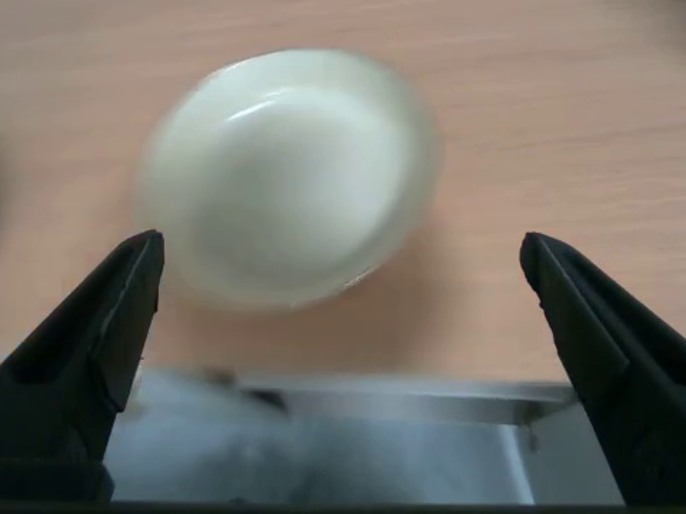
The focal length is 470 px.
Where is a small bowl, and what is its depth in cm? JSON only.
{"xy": [286, 180], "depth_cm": 27.8}
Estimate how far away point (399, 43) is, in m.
0.316
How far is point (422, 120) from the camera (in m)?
0.275
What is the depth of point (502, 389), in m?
0.206
